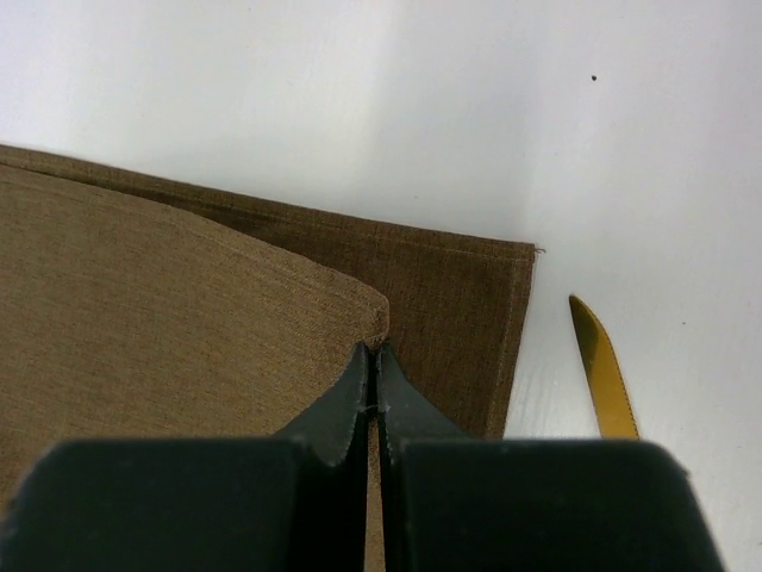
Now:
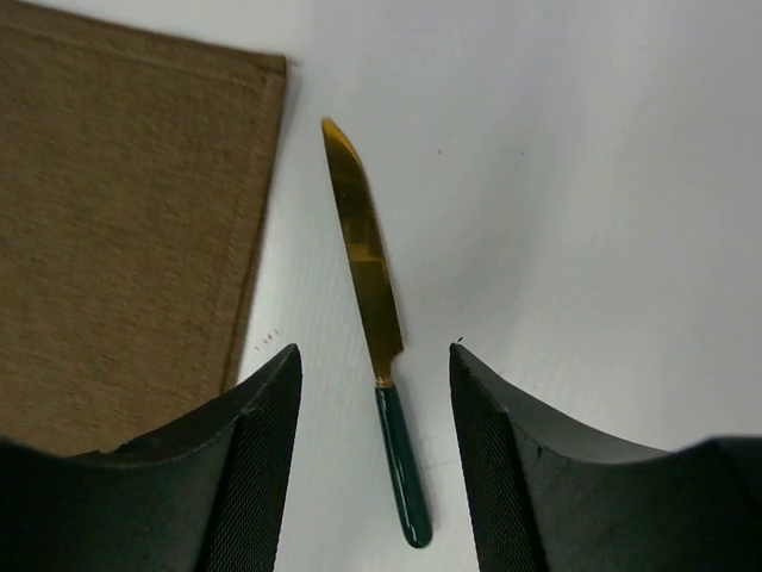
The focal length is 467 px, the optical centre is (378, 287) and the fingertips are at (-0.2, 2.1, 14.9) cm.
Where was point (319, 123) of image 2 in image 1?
[567, 298]
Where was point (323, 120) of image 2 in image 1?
[569, 297]
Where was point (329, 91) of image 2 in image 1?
[572, 273]
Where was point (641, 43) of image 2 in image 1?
out of view
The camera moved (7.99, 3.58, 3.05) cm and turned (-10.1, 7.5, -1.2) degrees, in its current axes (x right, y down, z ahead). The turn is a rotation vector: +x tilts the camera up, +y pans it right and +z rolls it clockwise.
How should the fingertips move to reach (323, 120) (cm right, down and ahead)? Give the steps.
Match in image 1: (569, 297)
Lens distortion: small
With the camera's turn undone = (569, 297) rotated by (10.1, -7.5, 1.2) degrees = (503, 219)
Shift in x = 503 - 323 = 180 px
Pixels from centre = 503 - 378 = 125 px
Depth = (focal length × move right - pixels from centre × move ahead) / shift = (467 × 7.99 - 125 × 3.05) / 180 = (3731.33 - 381.25) / 180 = 3350.08 / 180 = 18.6 cm
Right of the camera = (x - centre x) × depth / focal length = (323 - 378) × 18.6 / 467 = -2.2 cm
Down from the camera = (y - centre y) × depth / focal length = (120 - 287) × 18.6 / 467 = -6.7 cm
From the fingertips = (right, down, depth) - fingertips = (-2.2, -6.7, 18.6) - (-0.2, 2.1, 14.9) = (-2.0, -8.8, 3.7) cm
Between the fingers? no
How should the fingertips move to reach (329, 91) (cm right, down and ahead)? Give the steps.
Match in image 1: (572, 273)
Lens distortion: small
With the camera's turn undone = (572, 273) rotated by (10.1, -7.5, 1.2) degrees = (508, 195)
Shift in x = 508 - 329 = 179 px
Pixels from centre = 508 - 378 = 130 px
Depth = (focal length × move right - pixels from centre × move ahead) / shift = (467 × 7.99 - 130 × 3.05) / 179 = (3731.33 - 396.5) / 179 = 3334.83 / 179 = 18.6 cm
Right of the camera = (x - centre x) × depth / focal length = (329 - 378) × 18.6 / 467 = -2.0 cm
Down from the camera = (y - centre y) × depth / focal length = (91 - 287) × 18.6 / 467 = -7.8 cm
From the fingertips = (right, down, depth) - fingertips = (-2.0, -7.8, 18.6) - (-0.2, 2.1, 14.9) = (-1.8, -9.9, 3.7) cm
Between the fingers? no
